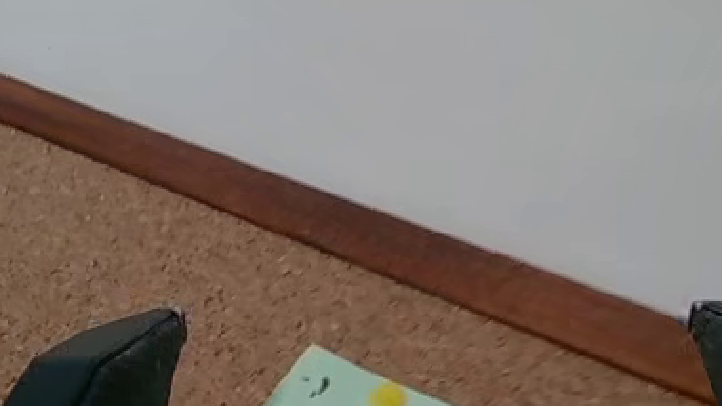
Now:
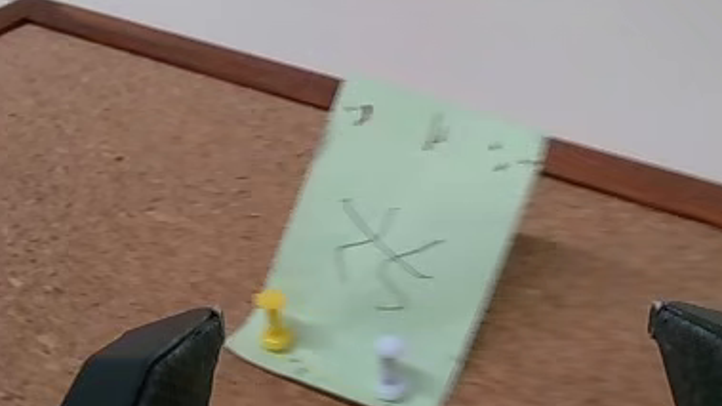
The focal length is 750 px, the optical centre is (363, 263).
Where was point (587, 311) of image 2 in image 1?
out of view
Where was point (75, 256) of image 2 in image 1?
out of view
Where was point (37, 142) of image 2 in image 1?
out of view
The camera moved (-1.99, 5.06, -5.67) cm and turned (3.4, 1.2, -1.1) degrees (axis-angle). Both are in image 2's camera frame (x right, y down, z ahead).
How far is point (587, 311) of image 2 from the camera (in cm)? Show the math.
In image 1: out of view, so can't triangulate
Depth ≈ 17.4 cm
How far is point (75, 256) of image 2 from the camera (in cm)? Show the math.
In image 1: out of view, so can't triangulate
Depth ≈ 19.3 cm
